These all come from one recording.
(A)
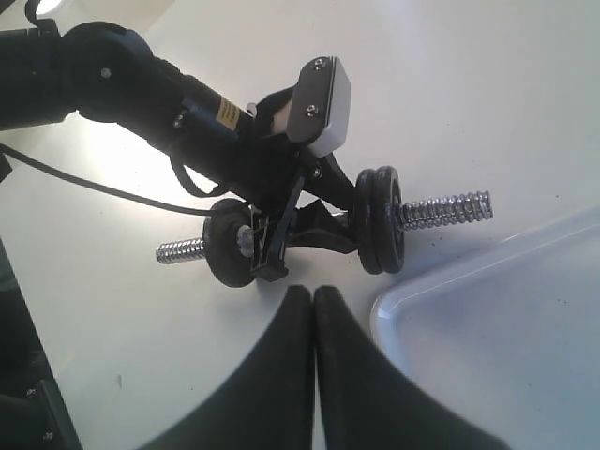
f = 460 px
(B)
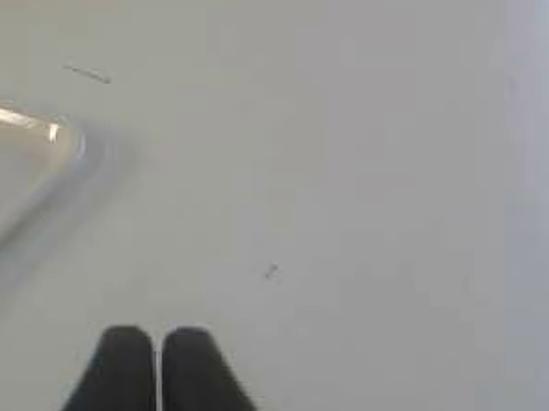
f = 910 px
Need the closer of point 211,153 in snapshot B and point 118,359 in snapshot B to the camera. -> Point 118,359 in snapshot B.
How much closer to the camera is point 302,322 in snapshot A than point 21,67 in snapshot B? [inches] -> 15.1 inches.
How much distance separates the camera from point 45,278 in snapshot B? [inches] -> 13.8 inches.
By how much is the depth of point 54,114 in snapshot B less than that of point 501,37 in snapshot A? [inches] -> 3.8 inches.
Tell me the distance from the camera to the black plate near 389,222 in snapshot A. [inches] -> 12.7 inches.
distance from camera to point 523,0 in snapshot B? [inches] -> 18.7 inches.
